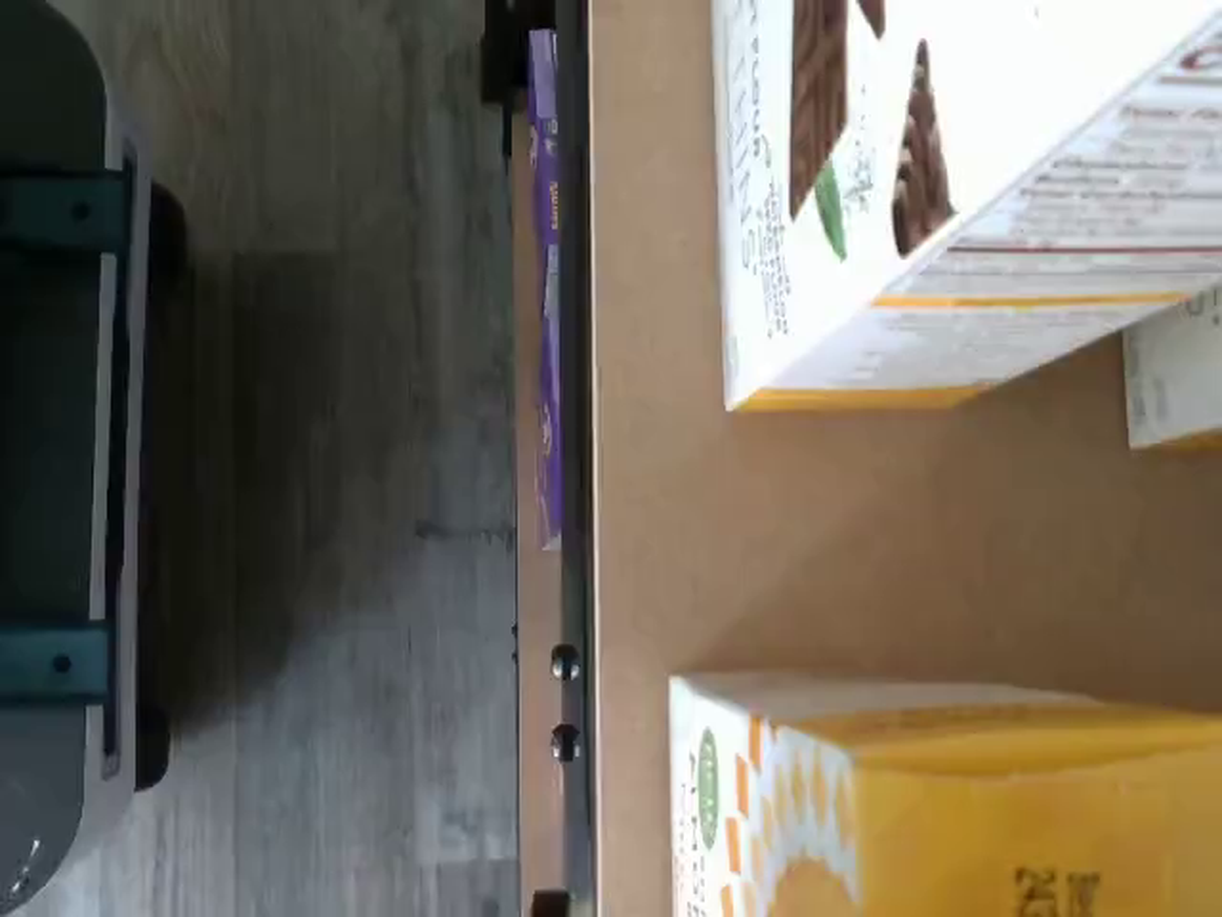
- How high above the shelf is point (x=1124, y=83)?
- 16.5 centimetres
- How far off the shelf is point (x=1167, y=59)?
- 17.0 centimetres
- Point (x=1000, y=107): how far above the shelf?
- 14.5 centimetres
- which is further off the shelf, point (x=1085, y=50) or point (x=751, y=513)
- Point (x=1085, y=50)
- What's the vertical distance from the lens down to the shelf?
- 25.5 centimetres
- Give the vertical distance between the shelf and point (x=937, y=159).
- 13.0 centimetres
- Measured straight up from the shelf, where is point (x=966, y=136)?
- 13.7 centimetres
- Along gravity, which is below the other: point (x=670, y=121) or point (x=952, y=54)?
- Point (x=670, y=121)
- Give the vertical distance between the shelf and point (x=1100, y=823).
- 13.8 centimetres
